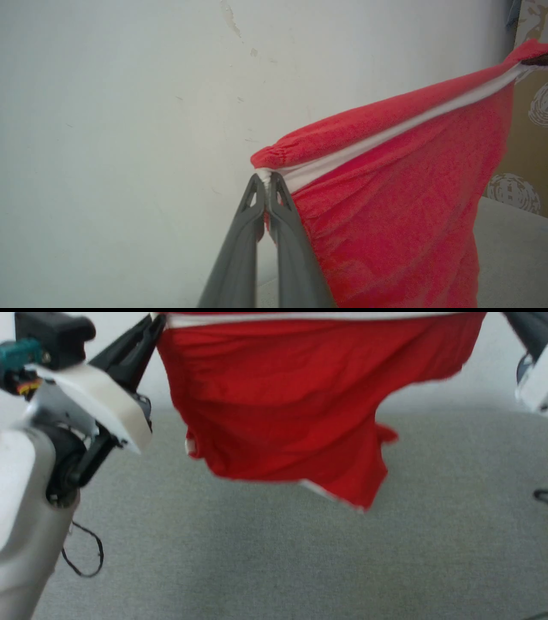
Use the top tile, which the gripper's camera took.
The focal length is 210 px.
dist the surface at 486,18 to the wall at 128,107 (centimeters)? approx. 113 centimeters
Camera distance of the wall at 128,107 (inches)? approx. 16 inches
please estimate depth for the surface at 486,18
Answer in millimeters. approx. 668 millimeters
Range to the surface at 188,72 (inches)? approx. 17 inches
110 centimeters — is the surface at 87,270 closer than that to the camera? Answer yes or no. yes
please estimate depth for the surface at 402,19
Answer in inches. approx. 23 inches
